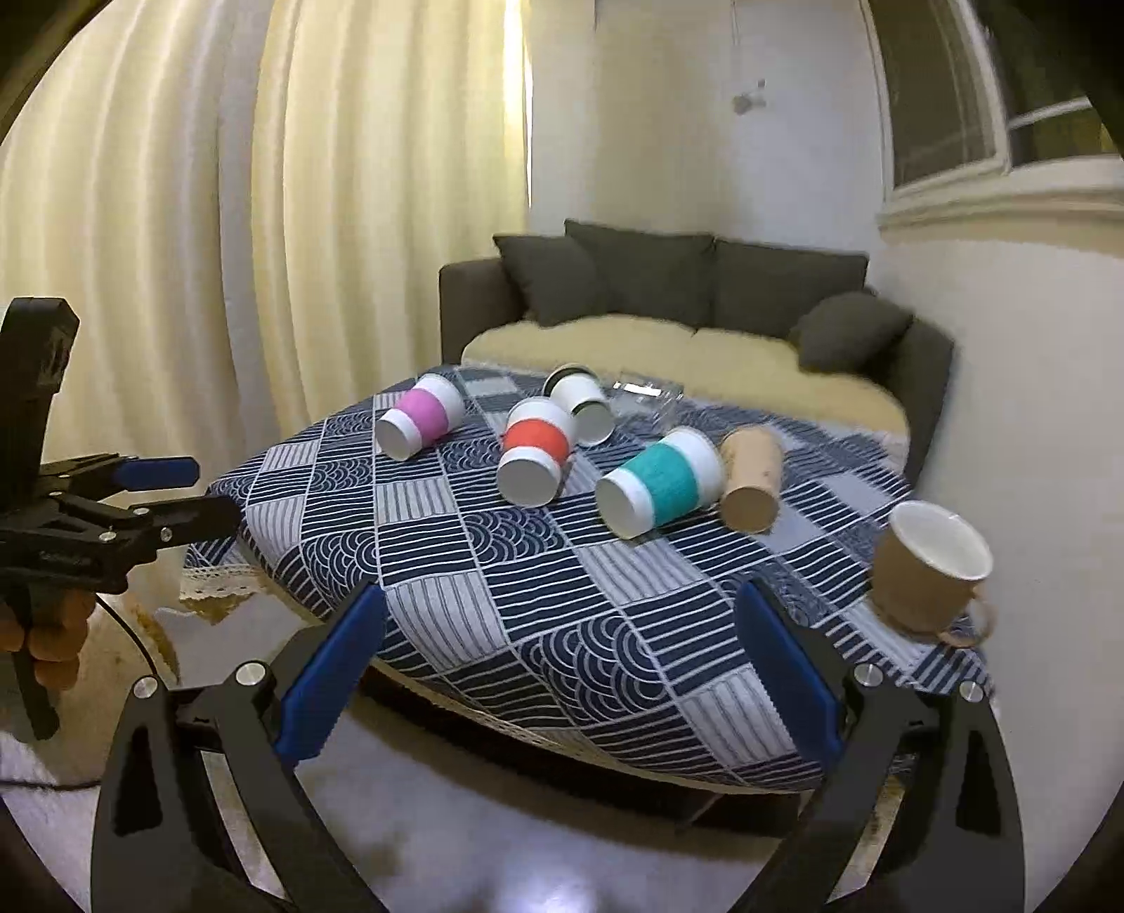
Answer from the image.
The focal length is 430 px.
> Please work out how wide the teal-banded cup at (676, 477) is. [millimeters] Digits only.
59
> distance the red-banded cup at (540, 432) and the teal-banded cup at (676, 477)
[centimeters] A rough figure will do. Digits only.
13
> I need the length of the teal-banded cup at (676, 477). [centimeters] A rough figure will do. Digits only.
11
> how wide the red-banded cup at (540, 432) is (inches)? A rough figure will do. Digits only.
2
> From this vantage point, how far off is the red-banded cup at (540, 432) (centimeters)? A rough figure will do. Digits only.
38
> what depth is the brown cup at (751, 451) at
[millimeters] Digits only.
356
